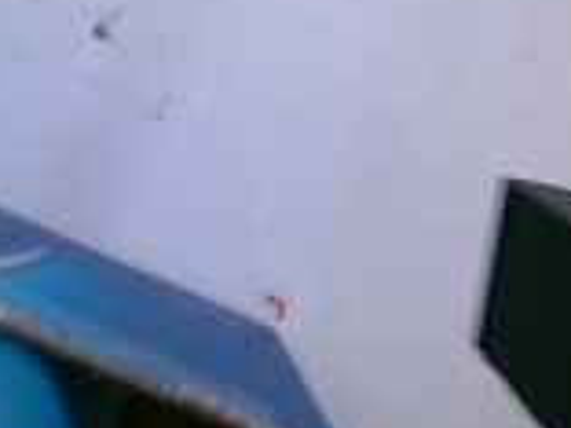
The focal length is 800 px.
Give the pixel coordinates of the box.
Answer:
(71,294)

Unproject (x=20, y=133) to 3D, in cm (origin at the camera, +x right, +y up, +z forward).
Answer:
(-11.2, 3.4, 32.2)

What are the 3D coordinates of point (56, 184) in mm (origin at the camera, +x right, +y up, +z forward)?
(-97, 12, 326)

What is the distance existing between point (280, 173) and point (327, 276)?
0.156ft

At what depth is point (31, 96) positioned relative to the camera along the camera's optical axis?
12.68 inches

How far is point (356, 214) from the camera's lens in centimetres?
34.6

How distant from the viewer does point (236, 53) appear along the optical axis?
33.4cm

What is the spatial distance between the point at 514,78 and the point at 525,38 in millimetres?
17

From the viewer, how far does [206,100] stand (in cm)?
33.4

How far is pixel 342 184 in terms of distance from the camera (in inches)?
13.55

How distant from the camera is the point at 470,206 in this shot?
0.35 meters

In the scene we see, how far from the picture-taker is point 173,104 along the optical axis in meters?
0.33

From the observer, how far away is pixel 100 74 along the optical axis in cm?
32.6

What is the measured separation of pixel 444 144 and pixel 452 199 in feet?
0.07

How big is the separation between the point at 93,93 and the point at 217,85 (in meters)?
0.05
